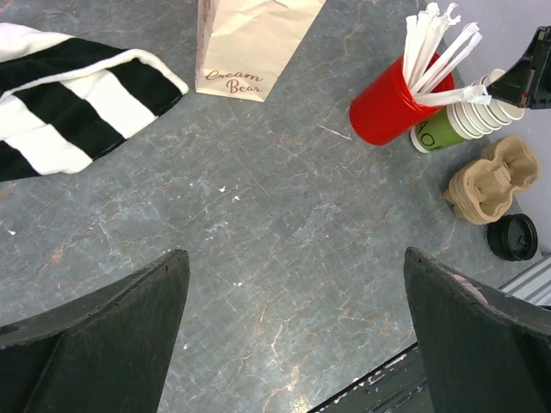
From the tips of the fingers, how far forward along the approach axis is the paper bag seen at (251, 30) in millimetres?

375 mm

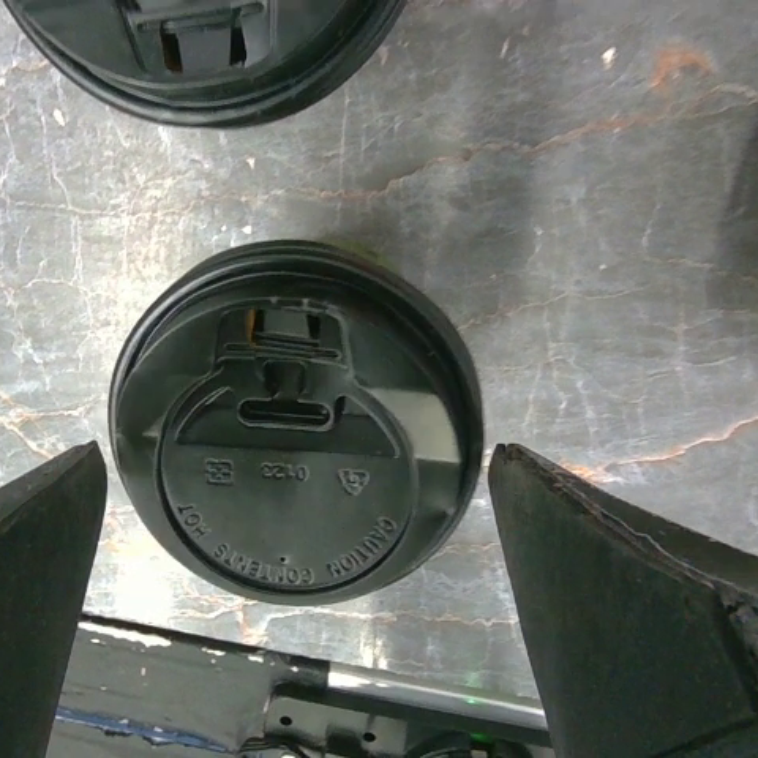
From the tips of the fingers, how far forward along the approach axis is the black lid seen at (299, 409) in millimetres?

7 mm

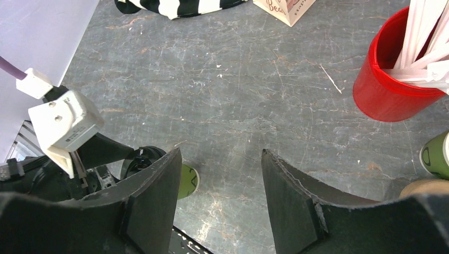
From the tips of the fingers, how far forward along the approach axis is the cup seen at (434, 158) in millimetres?

73 mm

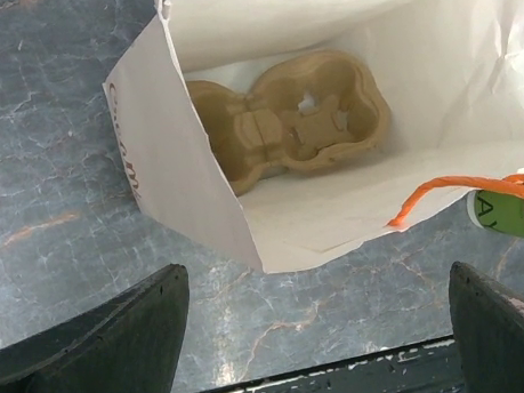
From the tips of the fingers, how far forward along the approach axis is the bag seen at (458, 15) in millimetres?

228 mm

